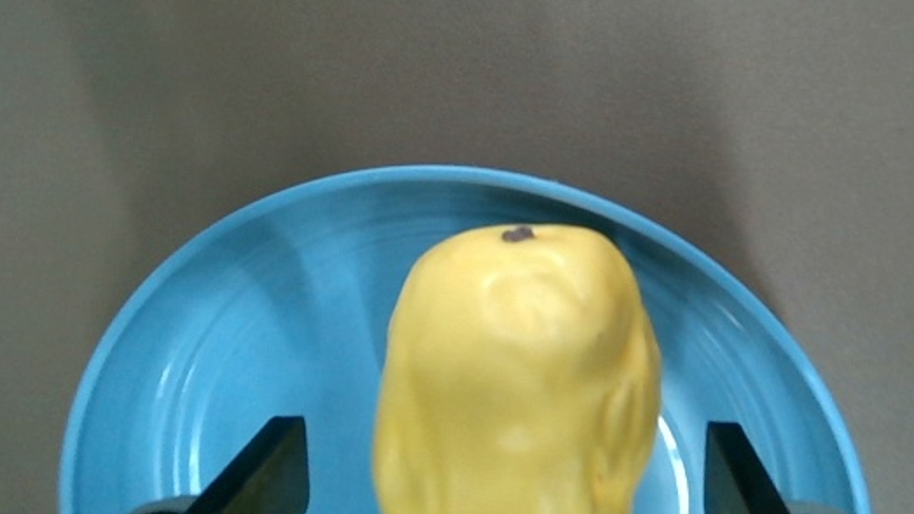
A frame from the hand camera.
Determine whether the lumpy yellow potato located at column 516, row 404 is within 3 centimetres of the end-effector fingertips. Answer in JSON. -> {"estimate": false}
